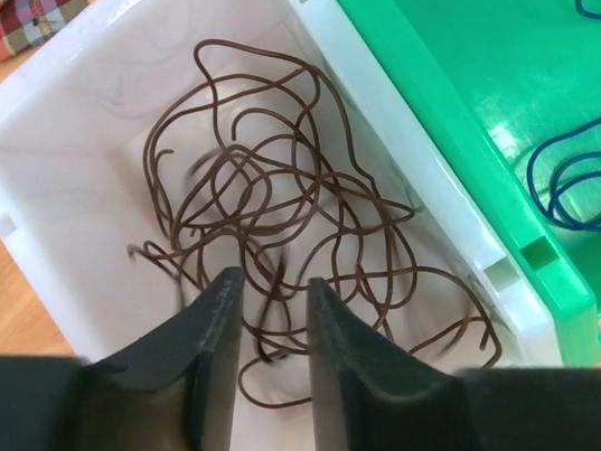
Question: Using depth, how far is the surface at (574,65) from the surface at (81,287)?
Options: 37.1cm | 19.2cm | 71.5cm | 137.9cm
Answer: 19.2cm

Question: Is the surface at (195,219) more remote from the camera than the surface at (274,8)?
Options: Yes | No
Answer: Yes

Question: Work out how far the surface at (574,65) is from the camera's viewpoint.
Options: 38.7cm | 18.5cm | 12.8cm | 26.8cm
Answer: 18.5cm

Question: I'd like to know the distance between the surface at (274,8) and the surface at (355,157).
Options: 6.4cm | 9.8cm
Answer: 6.4cm

